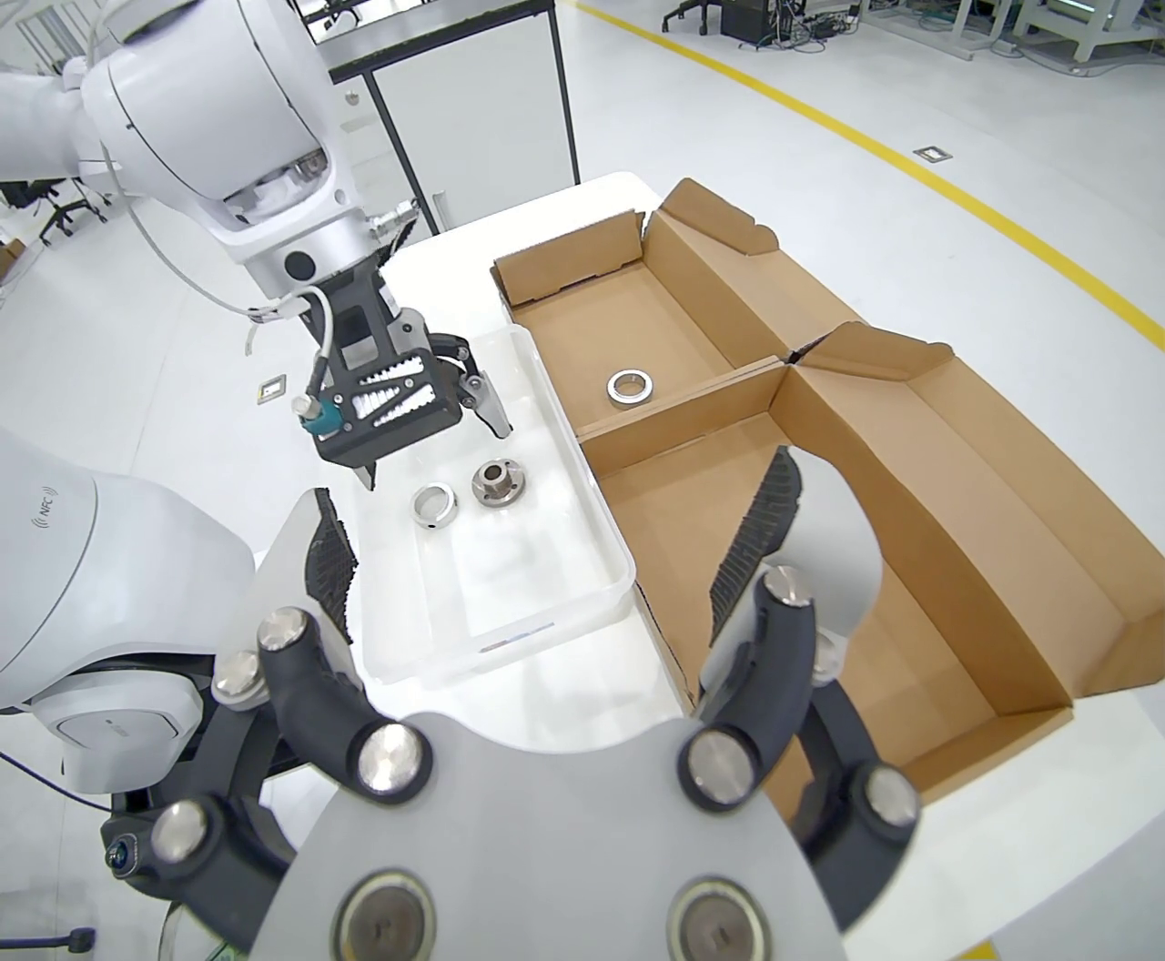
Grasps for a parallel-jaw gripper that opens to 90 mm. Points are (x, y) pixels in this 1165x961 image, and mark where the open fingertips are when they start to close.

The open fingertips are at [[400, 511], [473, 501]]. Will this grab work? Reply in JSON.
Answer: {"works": false, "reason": "blocked"}

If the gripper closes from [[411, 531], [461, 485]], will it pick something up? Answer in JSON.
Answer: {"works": false, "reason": "blocked"}

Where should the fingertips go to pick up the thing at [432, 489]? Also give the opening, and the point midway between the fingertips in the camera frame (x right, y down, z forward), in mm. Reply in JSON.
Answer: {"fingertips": [[417, 480], [454, 538]], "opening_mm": 89, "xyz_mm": [-134, 47, 462]}

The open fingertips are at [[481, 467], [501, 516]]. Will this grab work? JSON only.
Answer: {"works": false, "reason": "blocked"}

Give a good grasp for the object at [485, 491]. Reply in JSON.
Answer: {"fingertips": [[492, 455], [510, 516]]}

